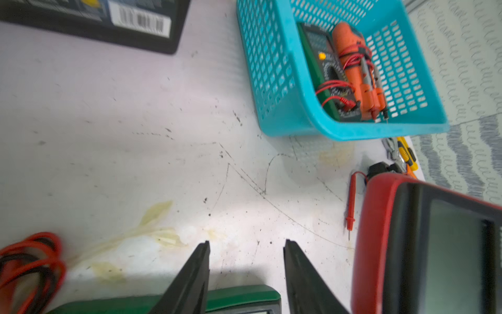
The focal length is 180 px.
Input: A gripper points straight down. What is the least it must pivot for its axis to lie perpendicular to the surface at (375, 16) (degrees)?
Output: approx. 82 deg
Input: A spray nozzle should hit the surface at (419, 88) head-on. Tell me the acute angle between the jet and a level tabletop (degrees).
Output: approx. 0 deg
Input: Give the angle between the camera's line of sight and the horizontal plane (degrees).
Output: approx. 57 deg
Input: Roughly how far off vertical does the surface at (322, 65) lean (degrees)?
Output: approx. 88 deg
